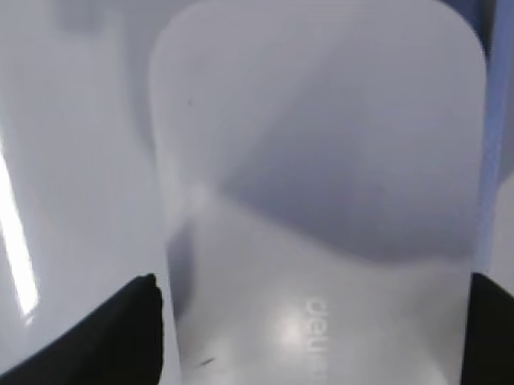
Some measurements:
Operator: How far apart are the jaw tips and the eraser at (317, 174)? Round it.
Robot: approximately 4 centimetres
